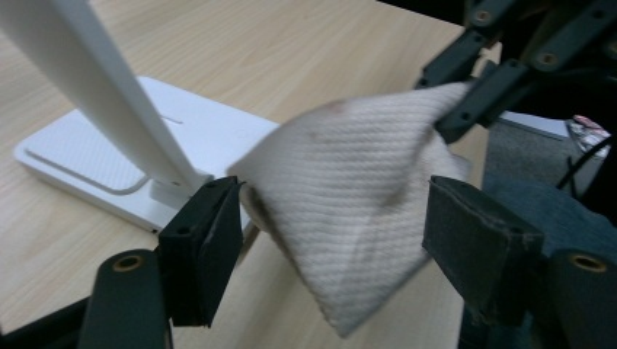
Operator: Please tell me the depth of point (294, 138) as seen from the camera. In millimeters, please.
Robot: 123 mm
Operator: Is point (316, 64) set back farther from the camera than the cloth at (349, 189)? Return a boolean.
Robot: true
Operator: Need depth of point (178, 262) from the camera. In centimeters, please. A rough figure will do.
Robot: 7 cm
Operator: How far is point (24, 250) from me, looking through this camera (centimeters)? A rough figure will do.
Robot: 19 cm
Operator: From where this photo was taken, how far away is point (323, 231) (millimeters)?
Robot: 116 mm
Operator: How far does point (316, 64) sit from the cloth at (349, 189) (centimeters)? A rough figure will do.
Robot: 26 cm
